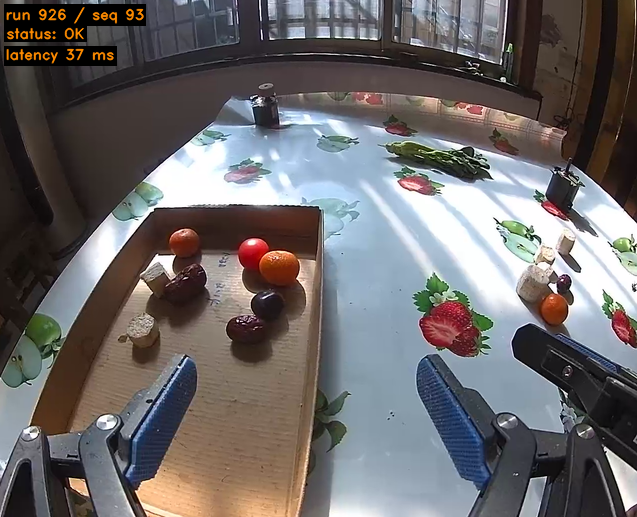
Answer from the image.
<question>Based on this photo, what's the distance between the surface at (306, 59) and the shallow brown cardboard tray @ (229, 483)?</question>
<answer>1347 millimetres.</answer>
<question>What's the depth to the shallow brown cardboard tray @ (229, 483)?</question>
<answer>149 millimetres.</answer>
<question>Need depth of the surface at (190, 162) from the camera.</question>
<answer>485 millimetres.</answer>
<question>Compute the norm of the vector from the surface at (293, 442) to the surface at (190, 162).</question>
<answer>474 millimetres.</answer>
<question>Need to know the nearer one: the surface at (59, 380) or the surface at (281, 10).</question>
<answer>The surface at (59, 380).</answer>
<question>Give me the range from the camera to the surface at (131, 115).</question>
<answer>1241 millimetres.</answer>
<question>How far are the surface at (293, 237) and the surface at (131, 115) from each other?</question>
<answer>1491 millimetres.</answer>
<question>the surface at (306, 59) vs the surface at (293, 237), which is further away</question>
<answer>The surface at (306, 59).</answer>
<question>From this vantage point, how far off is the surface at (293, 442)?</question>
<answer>174 millimetres.</answer>
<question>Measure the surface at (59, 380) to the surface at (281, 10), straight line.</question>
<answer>1521 millimetres.</answer>
